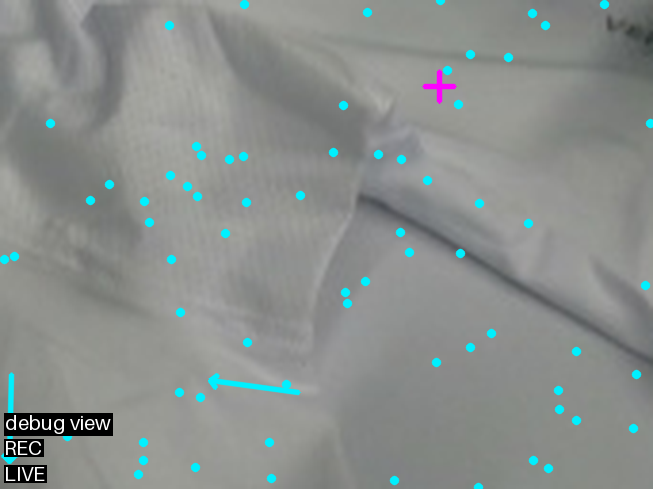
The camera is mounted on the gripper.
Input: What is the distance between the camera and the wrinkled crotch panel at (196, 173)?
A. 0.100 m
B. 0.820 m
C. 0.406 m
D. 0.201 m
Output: D
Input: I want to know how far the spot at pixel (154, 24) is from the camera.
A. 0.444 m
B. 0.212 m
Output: B
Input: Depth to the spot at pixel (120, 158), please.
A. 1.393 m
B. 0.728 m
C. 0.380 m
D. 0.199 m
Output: D
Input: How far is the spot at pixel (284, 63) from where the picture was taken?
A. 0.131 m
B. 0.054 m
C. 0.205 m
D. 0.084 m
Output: C
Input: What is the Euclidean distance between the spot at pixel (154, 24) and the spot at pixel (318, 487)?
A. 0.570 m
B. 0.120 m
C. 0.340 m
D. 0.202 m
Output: B
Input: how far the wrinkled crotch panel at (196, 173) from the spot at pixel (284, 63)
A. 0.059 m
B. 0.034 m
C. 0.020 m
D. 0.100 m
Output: B
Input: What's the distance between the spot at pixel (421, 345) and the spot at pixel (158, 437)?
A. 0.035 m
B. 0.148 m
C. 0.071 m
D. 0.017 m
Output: C
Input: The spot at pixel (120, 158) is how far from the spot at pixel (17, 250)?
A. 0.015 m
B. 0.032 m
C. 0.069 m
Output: B
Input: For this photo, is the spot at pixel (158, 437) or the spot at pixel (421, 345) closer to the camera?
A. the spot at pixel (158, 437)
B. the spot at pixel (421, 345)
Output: A
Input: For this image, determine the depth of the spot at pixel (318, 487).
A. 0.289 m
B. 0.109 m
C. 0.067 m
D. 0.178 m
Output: D
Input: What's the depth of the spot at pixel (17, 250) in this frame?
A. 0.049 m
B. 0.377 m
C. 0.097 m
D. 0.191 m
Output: D
